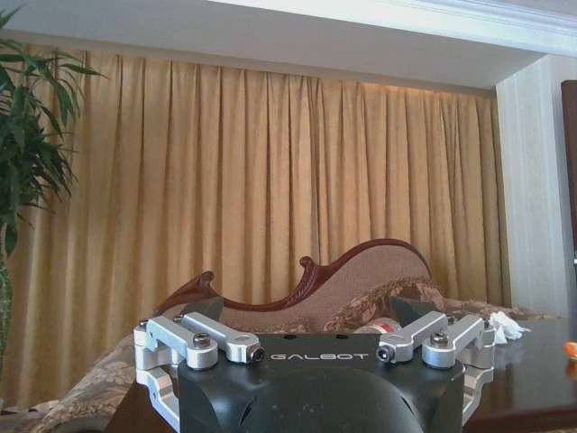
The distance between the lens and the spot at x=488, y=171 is 3.00 m.
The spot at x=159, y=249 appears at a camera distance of 2.36 m.
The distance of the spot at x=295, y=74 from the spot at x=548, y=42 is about 1.66 m.
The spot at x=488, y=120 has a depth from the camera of 3.07 m.
